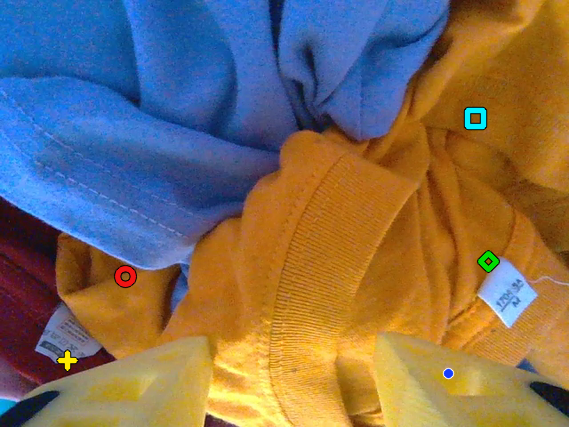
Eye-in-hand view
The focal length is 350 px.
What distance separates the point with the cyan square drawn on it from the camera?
5.1 in
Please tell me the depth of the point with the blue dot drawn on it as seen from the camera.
2.8 in
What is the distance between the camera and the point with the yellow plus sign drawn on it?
5.5 in
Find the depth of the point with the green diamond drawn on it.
5.2 in
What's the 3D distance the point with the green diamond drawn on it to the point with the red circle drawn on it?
5.8 in
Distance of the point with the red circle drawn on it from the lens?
5.8 in
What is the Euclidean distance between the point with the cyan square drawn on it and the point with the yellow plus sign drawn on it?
7.4 in
